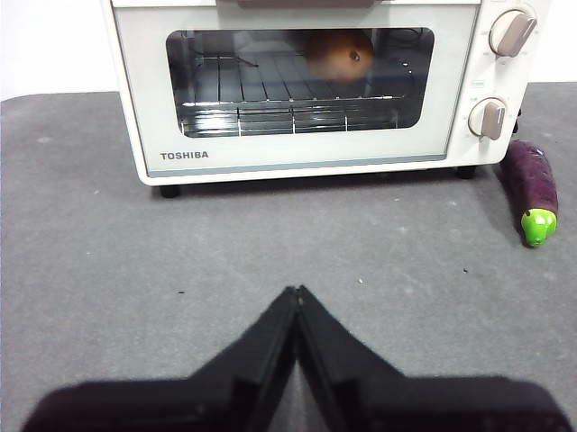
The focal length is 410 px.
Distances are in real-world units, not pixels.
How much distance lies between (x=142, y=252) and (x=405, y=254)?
21.6 centimetres

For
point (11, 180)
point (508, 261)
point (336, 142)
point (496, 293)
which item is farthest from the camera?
point (11, 180)

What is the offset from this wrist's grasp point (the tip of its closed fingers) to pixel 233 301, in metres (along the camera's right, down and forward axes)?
(-0.045, 0.031, 0.168)

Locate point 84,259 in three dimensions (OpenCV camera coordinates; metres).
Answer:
(-0.169, 0.035, 0.330)

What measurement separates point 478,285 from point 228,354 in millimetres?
267

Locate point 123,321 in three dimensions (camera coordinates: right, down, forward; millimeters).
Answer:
(-115, 71, 275)

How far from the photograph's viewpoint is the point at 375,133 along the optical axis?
0.387 m

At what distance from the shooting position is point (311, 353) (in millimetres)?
91

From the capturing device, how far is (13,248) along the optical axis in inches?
13.41

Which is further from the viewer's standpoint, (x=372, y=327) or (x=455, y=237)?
(x=455, y=237)

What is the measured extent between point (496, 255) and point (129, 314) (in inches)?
11.26

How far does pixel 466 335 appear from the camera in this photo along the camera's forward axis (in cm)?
26.8

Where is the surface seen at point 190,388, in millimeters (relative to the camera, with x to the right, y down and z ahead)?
(-14, 23, 56)

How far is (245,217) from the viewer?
383mm

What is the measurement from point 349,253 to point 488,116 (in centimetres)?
18.8

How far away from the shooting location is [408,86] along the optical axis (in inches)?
14.44

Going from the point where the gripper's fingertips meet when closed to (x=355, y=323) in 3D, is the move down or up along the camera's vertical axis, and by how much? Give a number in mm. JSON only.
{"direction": "down", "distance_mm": 42}

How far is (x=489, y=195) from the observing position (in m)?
0.417

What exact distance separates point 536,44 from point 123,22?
33.8 cm

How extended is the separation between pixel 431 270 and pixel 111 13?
1.008 ft

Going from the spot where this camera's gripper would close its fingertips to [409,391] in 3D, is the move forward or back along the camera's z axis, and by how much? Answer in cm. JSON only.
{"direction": "back", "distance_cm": 6.9}

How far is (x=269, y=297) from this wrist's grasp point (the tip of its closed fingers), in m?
0.175

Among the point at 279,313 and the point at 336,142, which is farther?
the point at 336,142

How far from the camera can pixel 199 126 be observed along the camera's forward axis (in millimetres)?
357

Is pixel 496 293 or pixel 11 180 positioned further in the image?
pixel 11 180

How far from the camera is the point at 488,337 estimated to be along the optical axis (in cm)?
26.7

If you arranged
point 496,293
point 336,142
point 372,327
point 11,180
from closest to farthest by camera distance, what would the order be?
point 372,327 < point 496,293 < point 336,142 < point 11,180
